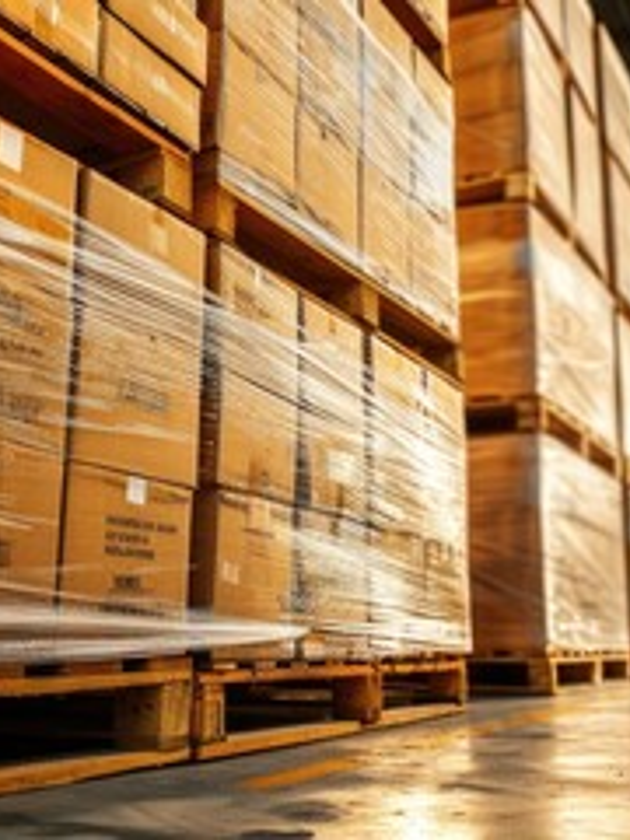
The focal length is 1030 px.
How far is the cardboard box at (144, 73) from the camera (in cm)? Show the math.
Endpoints: (103, 14), (195, 149)
Actual size ~ 42.3 cm
Apparent size = sqrt((195 - 103)**2 + (149 - 14)**2) = 163 px
Depth = focal length * actual size / apparent size = 1030 * 42.3 / 163 = 267.3 cm
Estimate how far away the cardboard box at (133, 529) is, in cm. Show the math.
Endpoints: (122, 472), (122, 611)
Actual size ~ 30.9 cm
Apparent size = 611 - 472 = 139 px
Depth = focal length * actual size / apparent size = 1030 * 30.9 / 139 = 229.0 cm
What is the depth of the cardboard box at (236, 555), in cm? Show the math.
Endpoints: (240, 493), (240, 618)
Actual size ~ 32.4 cm
Apparent size = 618 - 493 = 125 px
Depth = focal length * actual size / apparent size = 1030 * 32.4 / 125 = 267.0 cm
